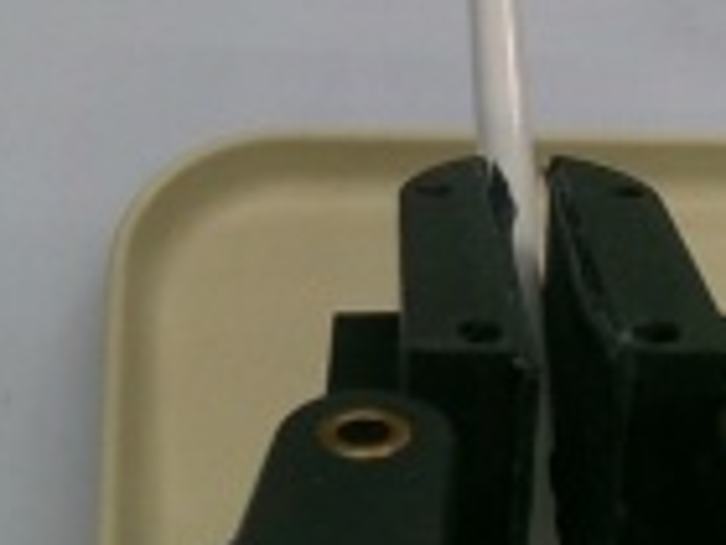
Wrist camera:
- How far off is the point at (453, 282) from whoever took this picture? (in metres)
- 0.085 m
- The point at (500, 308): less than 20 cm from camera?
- yes
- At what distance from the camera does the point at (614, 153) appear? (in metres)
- 0.232 m
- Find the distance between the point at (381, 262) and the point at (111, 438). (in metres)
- 0.066 m
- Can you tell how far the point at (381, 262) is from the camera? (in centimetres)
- 21.4 cm
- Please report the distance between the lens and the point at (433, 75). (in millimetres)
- 257 mm
